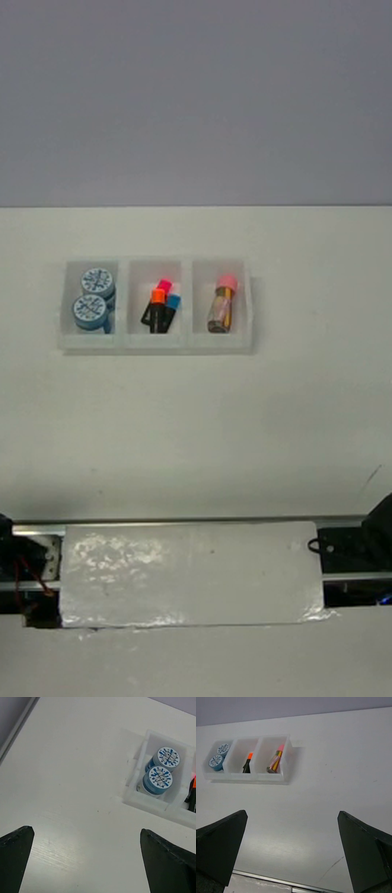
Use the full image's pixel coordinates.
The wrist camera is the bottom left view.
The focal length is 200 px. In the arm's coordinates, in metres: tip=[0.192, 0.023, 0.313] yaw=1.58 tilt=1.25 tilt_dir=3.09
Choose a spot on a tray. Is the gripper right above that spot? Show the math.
Tray: at (154, 801)
Spot straight below the gripper: (66, 865)
Offset right in the picture ≈ 0.195 m
Offset up in the picture ≈ 0.147 m
Picture right, in the arm's axes = (cos(yaw), sin(yaw)) = (cos(1.58), sin(1.58)) = (-0.009, 1.000)
Picture up, in the arm's axes = (-sin(yaw), cos(yaw)) = (-1.000, -0.009)
Move = offset right × picture right + offset up × picture up = 0.195 × (-0.009, 1.000) + 0.147 × (-1.000, -0.009) = (-0.149, 0.194) m
Goal = tip + move = (0.192, 0.023) + (-0.149, 0.194) = (0.043, 0.217) m
Length of the move = √((-0.149)² + 0.194²) = 0.245 m
Lined up (within 0.02 m)? 0.245 ≥ 0.02, so no
